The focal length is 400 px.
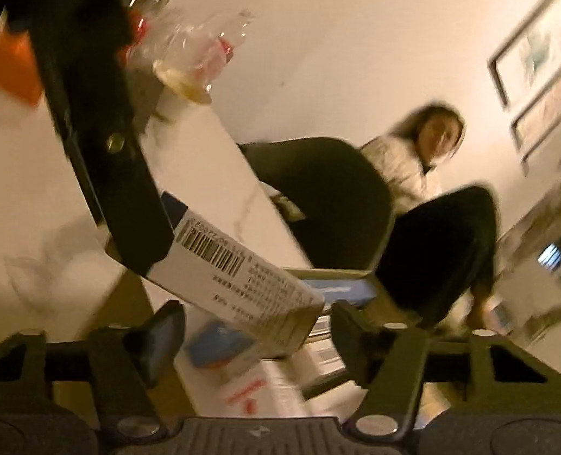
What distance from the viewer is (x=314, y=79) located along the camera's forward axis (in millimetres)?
1076

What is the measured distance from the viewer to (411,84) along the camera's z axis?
1286mm

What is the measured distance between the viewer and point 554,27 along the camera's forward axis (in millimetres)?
1404

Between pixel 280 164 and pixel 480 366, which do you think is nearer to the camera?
pixel 480 366

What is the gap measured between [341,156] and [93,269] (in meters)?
0.883

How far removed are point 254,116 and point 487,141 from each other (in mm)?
1451

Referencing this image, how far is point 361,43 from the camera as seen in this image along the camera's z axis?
1.043m

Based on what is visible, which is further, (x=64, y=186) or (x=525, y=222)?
(x=525, y=222)

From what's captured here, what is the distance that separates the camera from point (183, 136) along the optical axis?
617mm

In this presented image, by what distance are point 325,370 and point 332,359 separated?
1.7 centimetres

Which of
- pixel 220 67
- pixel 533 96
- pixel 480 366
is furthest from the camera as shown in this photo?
pixel 533 96

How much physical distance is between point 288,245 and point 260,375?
31.9cm

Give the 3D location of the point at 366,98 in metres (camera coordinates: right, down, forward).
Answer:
(0.280, -0.411, 1.240)

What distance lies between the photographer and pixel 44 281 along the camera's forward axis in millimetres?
273

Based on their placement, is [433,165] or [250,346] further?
[433,165]

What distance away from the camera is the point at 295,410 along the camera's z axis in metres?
0.281

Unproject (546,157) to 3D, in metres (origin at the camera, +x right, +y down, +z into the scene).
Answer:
(2.131, -0.532, 2.709)

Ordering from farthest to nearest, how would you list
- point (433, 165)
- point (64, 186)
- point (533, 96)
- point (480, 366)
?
point (533, 96) → point (433, 165) → point (64, 186) → point (480, 366)

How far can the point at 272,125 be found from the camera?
3.746 ft

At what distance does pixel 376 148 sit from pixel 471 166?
3.206ft

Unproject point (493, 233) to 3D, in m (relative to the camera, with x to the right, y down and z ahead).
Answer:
(0.618, 0.022, 1.067)

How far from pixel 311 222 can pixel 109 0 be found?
1057mm

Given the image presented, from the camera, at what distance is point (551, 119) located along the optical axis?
2.181m
